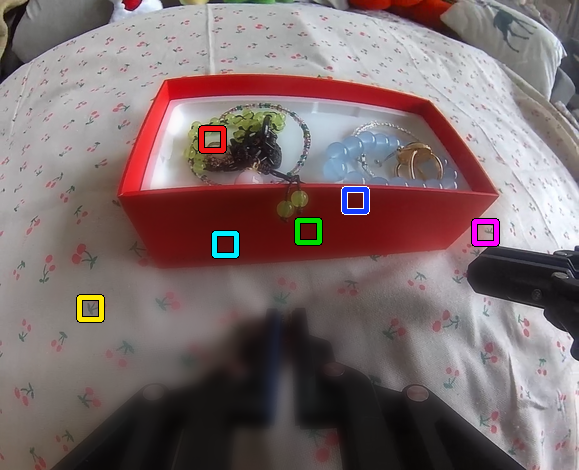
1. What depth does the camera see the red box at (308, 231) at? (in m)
0.114 metres.
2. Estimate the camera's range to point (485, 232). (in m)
0.159 metres.
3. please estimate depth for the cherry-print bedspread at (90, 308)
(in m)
0.103 metres.
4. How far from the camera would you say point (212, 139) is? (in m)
0.124 metres.
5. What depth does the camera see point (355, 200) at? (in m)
0.100 metres.
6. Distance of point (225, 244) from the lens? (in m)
0.114 metres.
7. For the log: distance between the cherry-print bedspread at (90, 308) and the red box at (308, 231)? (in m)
0.114 metres.
